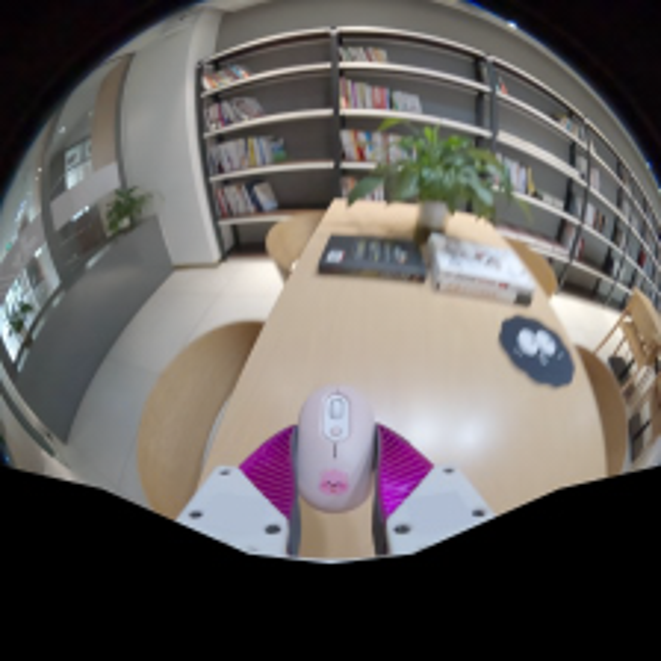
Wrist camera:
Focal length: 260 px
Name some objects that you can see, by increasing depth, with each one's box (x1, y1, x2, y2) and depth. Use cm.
- black round coaster: [499, 316, 575, 387], 39.9 cm
- wooden chair: [139, 322, 263, 519], 43.3 cm
- green potted plant: [348, 118, 513, 245], 48.5 cm
- white book: [428, 233, 534, 304], 52.2 cm
- black book: [319, 236, 428, 283], 60.0 cm
- wooden chair: [508, 239, 558, 298], 72.4 cm
- wooden chair: [266, 210, 325, 280], 92.7 cm
- white book: [254, 183, 277, 212], 190.3 cm

